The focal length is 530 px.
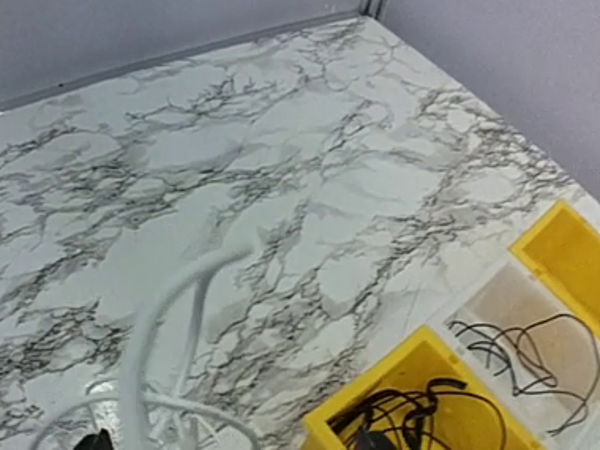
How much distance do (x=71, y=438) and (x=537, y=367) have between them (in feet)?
1.261

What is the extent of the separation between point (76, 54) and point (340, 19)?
42.8 centimetres

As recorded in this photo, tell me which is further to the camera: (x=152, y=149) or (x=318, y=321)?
(x=152, y=149)

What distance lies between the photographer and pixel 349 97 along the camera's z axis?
670mm

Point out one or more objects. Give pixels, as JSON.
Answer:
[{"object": "white cable", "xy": [135, 390]}]

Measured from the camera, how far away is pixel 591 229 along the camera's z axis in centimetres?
48.7

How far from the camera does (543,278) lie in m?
0.431

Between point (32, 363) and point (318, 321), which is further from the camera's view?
point (318, 321)

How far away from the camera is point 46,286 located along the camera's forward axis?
0.413 metres

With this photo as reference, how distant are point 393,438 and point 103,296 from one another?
0.259m

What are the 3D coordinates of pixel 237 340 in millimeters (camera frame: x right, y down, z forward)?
(-49, 94, 425)

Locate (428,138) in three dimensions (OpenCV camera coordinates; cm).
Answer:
(16.2, -10.6, 65.0)

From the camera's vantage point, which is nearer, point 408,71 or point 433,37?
point 408,71

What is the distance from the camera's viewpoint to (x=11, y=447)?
324 mm

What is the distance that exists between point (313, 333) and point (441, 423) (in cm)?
13.1

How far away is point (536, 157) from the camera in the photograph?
2.230ft

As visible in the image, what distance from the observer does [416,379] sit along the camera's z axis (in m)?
0.383

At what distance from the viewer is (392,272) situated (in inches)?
19.81
